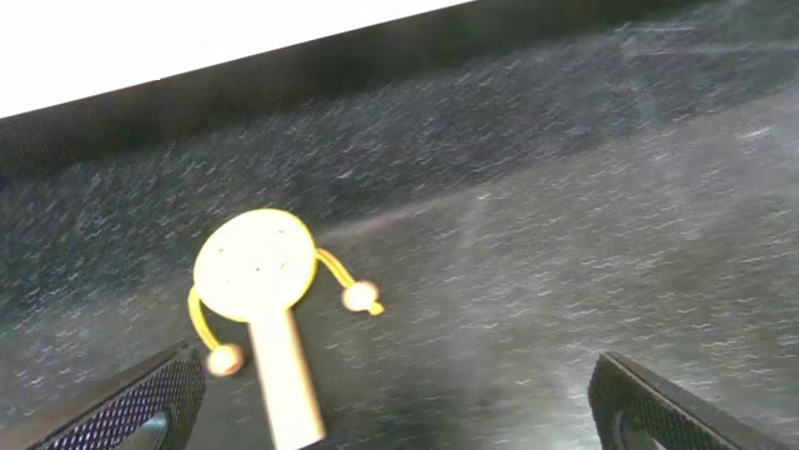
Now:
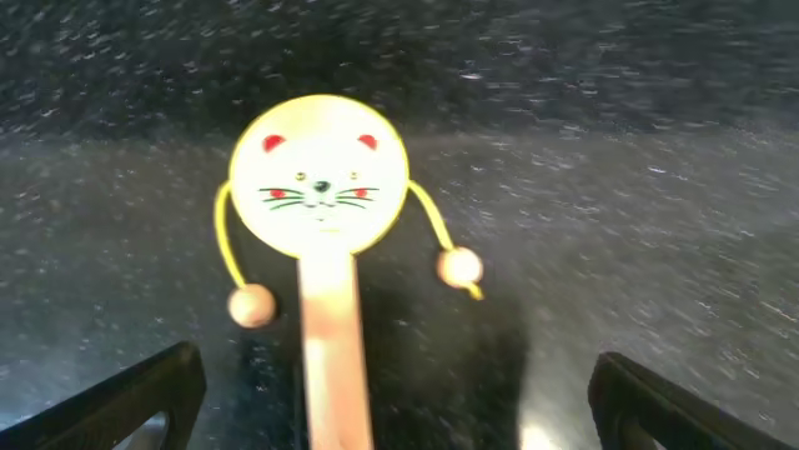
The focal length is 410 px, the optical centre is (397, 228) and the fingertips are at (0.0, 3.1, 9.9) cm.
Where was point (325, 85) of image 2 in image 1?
[249, 208]
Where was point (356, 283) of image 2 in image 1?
[293, 325]
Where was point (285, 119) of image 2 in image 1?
[225, 233]
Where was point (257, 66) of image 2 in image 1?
[204, 210]
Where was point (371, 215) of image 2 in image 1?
[294, 277]
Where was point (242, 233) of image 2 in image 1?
[210, 316]
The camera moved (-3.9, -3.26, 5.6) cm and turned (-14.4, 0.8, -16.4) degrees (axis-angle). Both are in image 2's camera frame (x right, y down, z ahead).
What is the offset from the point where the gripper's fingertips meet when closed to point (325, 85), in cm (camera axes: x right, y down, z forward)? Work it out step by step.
Same point in image 1: (249, 208)
Lens distortion: small
Corrected for the turn = (249, 208) rotated by (14.4, -0.8, 16.4) degrees = (261, 57)
Parallax in x = 261 - 325 = -64 px
Pixels from centre = 261 - 397 = -136 px
Depth = (focal length · move right - pixels from centre · move ahead) / parallax = (410 · (-3.9) - (-136) · 5.6) / (-64) = (-1599 - (-761.6)) / (-64) = -837.4 / (-64) = 13.1 cm
Right of the camera = (x - centre x) · depth / focal length = (325 - 397) · 13.1 / 410 = -2.3 cm
Down from the camera = (y - centre y) · depth / focal length = (85 - 228) · 13.1 / 410 = -4.6 cm
From the fingertips = (right, down, depth) - fingertips = (-2.3, -4.6, 13.1) - (0.0, 3.1, 9.9) = (-2.3, -7.7, 3.2) cm
Between the fingers? no
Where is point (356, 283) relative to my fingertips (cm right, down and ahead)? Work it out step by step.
Same point in image 1: (293, 325)
Lens distortion: small
Corrected for the turn = (293, 325) rotated by (14.4, -0.8, 16.4) degrees = (281, 188)
Parallax in y = 188 - 283 = -95 px
Pixels from centre = 188 - 228 = -40 px
Depth = (focal length · move down - pixels from centre · move ahead) / parallax = (410 · (-3.26) - (-40) · 5.6) / (-95) = (-1336.6 - (-224)) / (-95) = -1112.6 / (-95) = 11.7 cm
Right of the camera = (x - centre x) · depth / focal length = (356 - 397) · 11.7 / 410 = -1.2 cm
Down from the camera = (y - centre y) · depth / focal length = (283 - 228) · 11.7 / 410 = 1.6 cm
From the fingertips = (right, down, depth) - fingertips = (-1.2, 1.6, 11.7) - (0.0, 3.1, 9.9) = (-1.2, -1.5, 1.8) cm
Between the fingers? no
